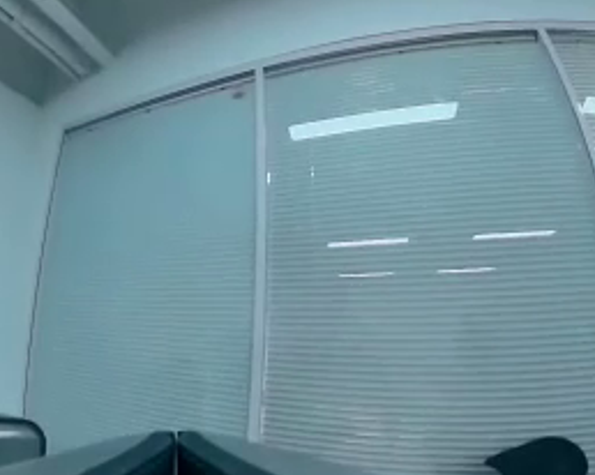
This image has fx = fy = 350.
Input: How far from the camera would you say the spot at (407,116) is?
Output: 1171 millimeters
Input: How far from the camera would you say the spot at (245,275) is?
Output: 1134 millimeters
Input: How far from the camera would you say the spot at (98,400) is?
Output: 1091 millimeters
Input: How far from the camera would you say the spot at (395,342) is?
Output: 1004 millimeters
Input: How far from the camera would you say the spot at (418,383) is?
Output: 962 millimeters
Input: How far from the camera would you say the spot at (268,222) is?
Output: 1166 millimeters
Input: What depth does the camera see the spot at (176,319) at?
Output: 1132 millimeters
